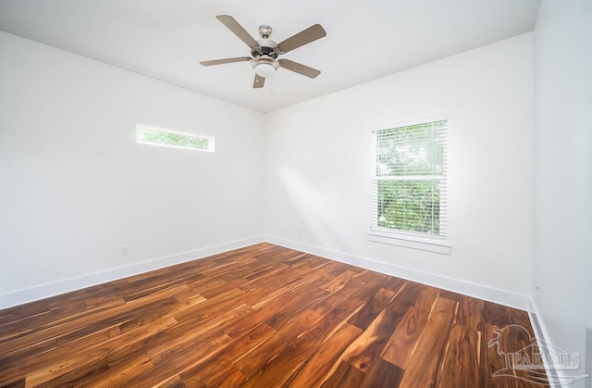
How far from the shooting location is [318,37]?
173 cm

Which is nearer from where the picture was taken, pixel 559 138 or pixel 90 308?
pixel 559 138

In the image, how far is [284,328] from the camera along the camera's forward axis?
6.27 feet

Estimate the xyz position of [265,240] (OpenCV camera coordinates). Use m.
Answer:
(-0.66, 1.02, 4.78)

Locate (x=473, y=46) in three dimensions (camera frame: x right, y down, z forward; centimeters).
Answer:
(194, -161, 237)

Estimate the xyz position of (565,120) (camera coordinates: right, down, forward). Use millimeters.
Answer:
(1622, -440, 1302)

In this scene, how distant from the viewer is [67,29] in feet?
7.03

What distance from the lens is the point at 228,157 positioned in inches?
163

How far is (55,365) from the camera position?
1530mm

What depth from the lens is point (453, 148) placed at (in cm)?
254

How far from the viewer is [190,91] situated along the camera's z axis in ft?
11.6

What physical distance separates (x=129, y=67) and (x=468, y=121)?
4.27 m

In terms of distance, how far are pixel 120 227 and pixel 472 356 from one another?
13.1 ft

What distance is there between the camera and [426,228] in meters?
2.80

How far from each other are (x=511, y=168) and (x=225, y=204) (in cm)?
406

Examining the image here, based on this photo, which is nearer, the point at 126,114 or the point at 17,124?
the point at 17,124

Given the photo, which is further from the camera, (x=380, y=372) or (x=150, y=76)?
(x=150, y=76)

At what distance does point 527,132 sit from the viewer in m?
2.14

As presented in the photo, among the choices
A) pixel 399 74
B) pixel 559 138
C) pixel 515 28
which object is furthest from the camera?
pixel 399 74

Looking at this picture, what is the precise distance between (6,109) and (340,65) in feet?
12.1

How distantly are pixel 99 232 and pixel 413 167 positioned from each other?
4152 mm

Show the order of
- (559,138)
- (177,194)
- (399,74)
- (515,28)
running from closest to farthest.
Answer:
(559,138) → (515,28) → (399,74) → (177,194)

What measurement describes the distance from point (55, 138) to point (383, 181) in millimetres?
4102
